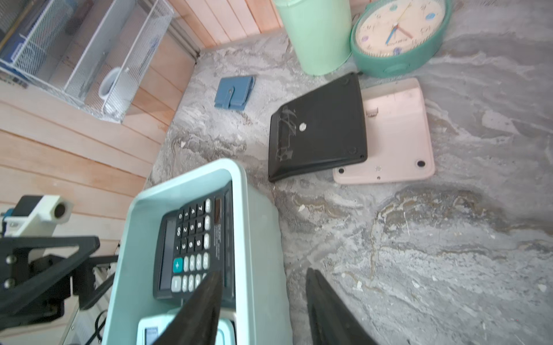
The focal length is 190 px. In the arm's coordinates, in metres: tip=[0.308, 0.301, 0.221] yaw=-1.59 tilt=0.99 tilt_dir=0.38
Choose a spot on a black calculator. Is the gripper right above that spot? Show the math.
Black calculator: pixel (194, 249)
Where the gripper would land: (344, 269)
Gap right in the picture ≈ -0.170 m
Gap up in the picture ≈ 0.021 m
Picture right, in the arm's axes = (cos(yaw), sin(yaw)) = (cos(-1.59), sin(-1.59)) = (-0.019, -1.000)
Picture up, in the arm's axes = (-sin(yaw), cos(yaw)) = (1.000, -0.019)
Move = gap right * picture right + gap up * picture up = -0.170 * (-0.019, -1.000) + 0.021 * (1.000, -0.019) = (0.024, 0.170) m
Target = tip + move = (0.308, 0.301) + (0.024, 0.170) = (0.332, 0.471) m
Distance to move = sqrt(0.024^2 + 0.170^2) = 0.172 m
Lined up (within 0.02 m)? 0.172 >= 0.02, so no
